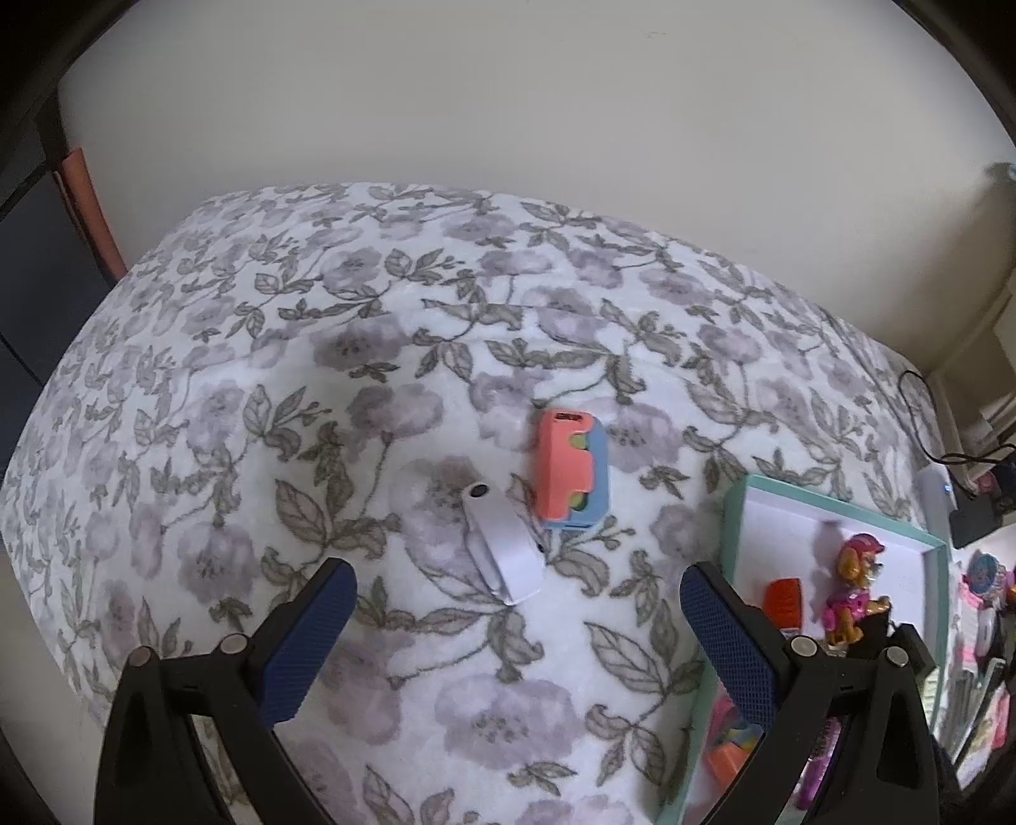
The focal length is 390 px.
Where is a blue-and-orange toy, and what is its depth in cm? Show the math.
Location: (573, 482)
Opposite edges: (537, 468), (608, 470)
Size in pixels = √((608 - 537)² + (470 - 468)²) = 71 px
Actual size ≈ 4.3 cm
Depth = focal length × actual size / size in pixels = 390 × 4.3 / 71 = 23.6 cm
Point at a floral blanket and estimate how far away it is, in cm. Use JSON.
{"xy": [294, 385], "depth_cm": 25.4}
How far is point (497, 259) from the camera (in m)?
0.334
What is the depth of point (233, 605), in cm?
18.1
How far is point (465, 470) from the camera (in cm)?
23.6
